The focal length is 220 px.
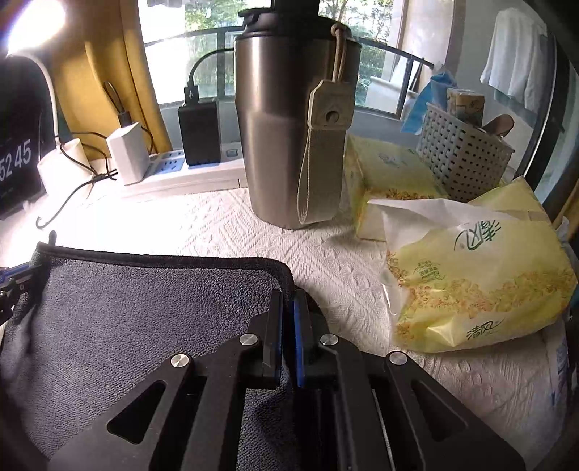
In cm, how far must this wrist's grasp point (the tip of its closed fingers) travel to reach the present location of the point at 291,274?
2.3

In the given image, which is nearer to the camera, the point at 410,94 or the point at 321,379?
the point at 321,379

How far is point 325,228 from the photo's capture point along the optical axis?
7.65 inches

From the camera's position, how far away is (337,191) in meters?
0.149

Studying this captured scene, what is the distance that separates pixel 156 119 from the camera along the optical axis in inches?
9.50

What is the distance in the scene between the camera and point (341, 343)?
0.074 metres

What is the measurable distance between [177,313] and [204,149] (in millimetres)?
158

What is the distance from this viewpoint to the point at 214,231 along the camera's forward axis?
0.184m

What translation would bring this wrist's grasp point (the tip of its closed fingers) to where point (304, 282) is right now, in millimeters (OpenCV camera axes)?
(12, -5, 25)

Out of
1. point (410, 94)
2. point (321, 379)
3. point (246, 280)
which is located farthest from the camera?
point (410, 94)

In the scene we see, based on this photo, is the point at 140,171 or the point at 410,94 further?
the point at 410,94

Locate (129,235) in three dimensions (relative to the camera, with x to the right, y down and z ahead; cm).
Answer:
(-14.6, -0.1, 17.1)

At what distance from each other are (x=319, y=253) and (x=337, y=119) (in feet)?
0.329

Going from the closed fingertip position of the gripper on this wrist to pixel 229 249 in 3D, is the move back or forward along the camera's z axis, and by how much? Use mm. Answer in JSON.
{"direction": "forward", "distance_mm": 43}

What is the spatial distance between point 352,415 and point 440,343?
0.089 meters

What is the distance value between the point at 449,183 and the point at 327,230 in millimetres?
147

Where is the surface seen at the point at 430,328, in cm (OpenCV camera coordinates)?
(8.2, 5.2, 10.0)

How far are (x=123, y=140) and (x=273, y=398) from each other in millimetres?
237

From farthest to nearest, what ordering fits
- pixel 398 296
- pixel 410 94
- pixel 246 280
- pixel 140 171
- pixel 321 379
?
pixel 410 94
pixel 140 171
pixel 246 280
pixel 398 296
pixel 321 379

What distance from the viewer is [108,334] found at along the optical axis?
10.2 centimetres

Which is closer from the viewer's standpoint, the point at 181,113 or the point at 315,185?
the point at 315,185

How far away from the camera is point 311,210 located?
0.520 feet

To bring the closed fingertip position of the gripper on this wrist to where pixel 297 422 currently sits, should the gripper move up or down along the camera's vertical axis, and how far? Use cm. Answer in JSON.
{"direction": "down", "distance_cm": 5.4}

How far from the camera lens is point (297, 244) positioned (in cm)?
17.9

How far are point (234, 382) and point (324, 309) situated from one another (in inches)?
3.68

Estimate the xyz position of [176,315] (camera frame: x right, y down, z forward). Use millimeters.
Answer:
(-68, 49, 121)

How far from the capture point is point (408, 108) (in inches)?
57.20
